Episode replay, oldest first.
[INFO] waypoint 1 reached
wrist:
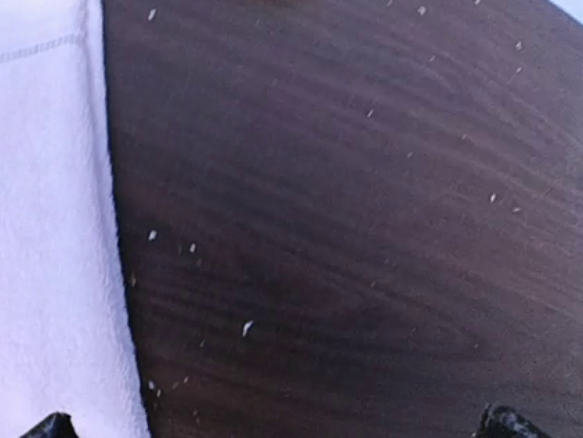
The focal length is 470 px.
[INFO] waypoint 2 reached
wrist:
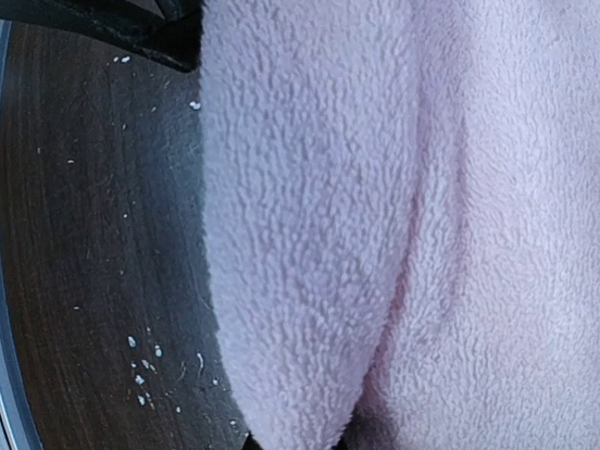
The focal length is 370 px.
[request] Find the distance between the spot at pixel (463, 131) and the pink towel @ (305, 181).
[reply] 39 mm
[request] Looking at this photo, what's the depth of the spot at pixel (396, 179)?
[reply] 64 mm
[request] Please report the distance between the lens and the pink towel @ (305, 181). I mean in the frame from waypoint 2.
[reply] 61 mm
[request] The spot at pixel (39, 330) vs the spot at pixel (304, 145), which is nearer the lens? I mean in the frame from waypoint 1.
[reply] The spot at pixel (39, 330)
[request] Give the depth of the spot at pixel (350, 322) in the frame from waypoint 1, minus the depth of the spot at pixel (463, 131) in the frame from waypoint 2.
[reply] 176 mm
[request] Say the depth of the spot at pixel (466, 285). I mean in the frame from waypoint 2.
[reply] 73 mm
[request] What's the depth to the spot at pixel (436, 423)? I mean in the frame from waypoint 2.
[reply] 71 mm
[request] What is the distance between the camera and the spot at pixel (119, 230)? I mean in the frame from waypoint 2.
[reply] 127 mm
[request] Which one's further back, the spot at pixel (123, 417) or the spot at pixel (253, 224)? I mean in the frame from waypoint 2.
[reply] The spot at pixel (123, 417)
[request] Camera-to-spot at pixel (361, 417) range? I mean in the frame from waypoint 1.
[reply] 234 mm
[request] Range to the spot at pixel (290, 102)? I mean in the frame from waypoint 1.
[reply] 287 mm
